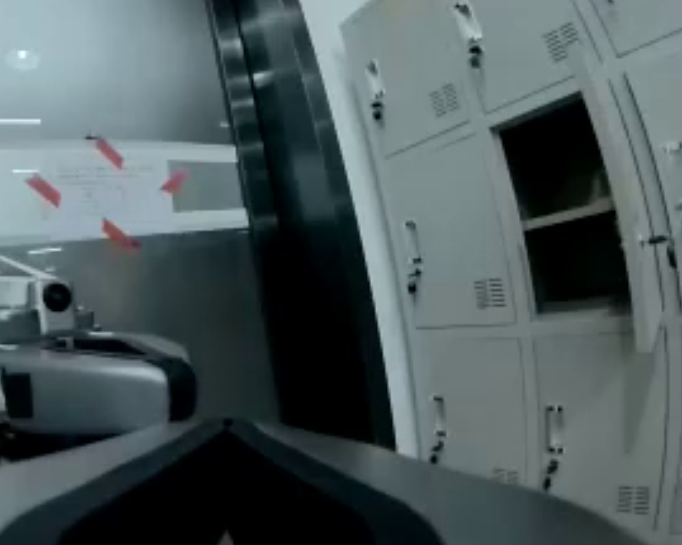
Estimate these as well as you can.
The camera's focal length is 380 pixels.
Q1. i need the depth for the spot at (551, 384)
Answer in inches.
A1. 31.3 in, roughly.

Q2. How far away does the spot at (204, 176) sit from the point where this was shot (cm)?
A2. About 92.4 cm.

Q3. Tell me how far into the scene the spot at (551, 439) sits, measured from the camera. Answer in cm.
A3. It's about 80.0 cm away.

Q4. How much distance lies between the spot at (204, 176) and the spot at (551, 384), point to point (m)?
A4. I'd say 0.943 m.

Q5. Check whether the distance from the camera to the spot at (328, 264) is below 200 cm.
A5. Yep.

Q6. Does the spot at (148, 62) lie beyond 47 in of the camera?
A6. Nope.

